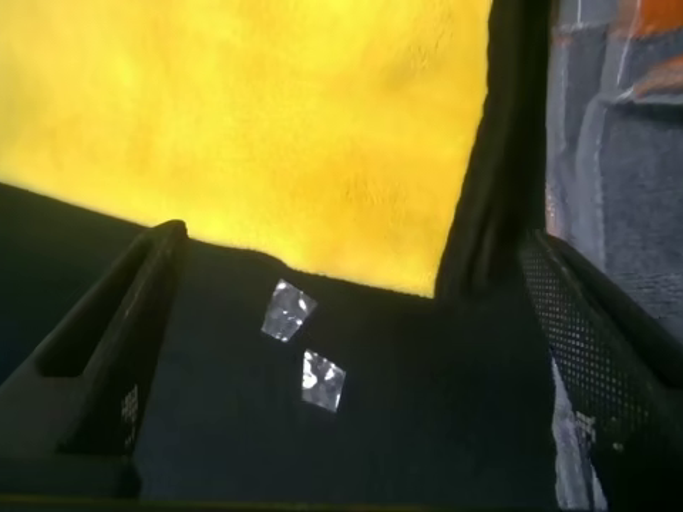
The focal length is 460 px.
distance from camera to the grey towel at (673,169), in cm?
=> about 13.0 cm
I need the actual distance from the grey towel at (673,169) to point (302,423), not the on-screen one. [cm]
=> about 17.8 cm
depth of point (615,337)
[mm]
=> about 88 mm
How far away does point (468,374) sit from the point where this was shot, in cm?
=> about 19.4 cm
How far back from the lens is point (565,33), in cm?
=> about 15.2 cm
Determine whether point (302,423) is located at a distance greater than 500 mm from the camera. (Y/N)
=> N
